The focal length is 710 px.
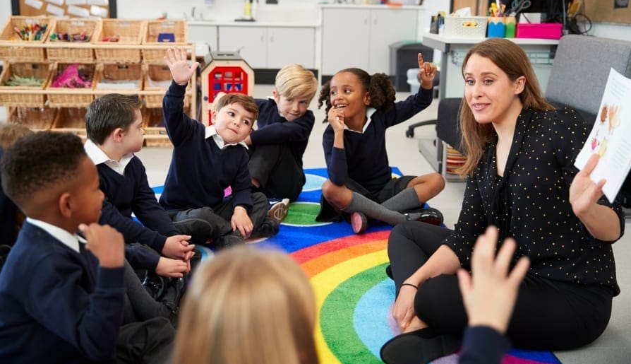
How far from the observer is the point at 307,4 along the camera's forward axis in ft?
25.1

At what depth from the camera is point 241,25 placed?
24.0 ft

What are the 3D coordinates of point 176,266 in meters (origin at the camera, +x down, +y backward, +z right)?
(0.25, -2.10, -0.41)

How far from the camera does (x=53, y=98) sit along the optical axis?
442 cm

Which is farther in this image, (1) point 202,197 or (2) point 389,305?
(1) point 202,197

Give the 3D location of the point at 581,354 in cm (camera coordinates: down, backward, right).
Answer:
(46, -190, 71)

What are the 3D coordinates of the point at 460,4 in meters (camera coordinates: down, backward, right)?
(-1.58, -6.31, 1.29)

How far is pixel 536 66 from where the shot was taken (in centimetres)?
414

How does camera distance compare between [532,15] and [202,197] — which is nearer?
[202,197]

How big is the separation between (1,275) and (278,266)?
2.35ft

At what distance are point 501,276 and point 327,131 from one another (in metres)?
2.07

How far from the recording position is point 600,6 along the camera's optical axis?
13.1 feet

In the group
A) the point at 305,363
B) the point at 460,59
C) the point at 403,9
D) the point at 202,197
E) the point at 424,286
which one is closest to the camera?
the point at 305,363

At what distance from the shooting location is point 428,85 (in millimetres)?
3058

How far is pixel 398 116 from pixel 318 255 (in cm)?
84

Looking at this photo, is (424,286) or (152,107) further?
(152,107)

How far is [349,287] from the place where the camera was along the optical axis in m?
2.34

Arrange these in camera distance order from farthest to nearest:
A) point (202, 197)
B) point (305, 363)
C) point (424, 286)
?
point (202, 197), point (424, 286), point (305, 363)

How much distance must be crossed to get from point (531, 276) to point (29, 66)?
381cm

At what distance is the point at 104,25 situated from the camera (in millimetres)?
4770

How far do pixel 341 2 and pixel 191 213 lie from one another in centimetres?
528

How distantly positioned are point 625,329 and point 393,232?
75 centimetres

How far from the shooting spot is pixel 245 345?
84cm
